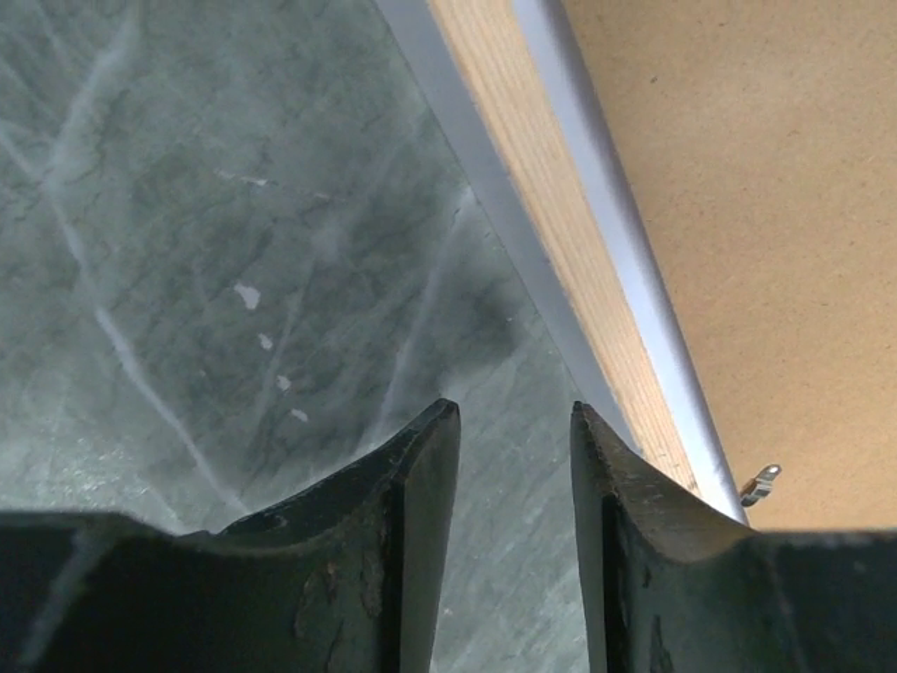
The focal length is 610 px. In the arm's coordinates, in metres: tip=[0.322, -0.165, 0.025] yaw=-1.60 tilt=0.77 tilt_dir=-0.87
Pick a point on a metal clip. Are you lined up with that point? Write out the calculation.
Metal clip: at (760, 484)
Spot straight below the gripper: (477, 385)
Gap right in the picture ≈ 0.113 m
Gap up in the picture ≈ -0.068 m
Picture right, in the arm's axes = (cos(yaw), sin(yaw)) = (cos(-1.60), sin(-1.60)) = (-0.029, -1.000)
Picture up, in the arm's axes = (-sin(yaw), cos(yaw)) = (1.000, -0.029)
Move = gap right × picture right + gap up × picture up = 0.113 × (-0.029, -1.000) + (-0.068) × (1.000, -0.029) = (-0.071, -0.111) m
Goal = tip + move = (0.322, -0.165) + (-0.071, -0.111) = (0.251, -0.276) m
Length of the move = √((-0.071)² + (-0.111)²) = 0.132 m
Lined up (within 0.02 m)? 0.132 ≥ 0.02, so no
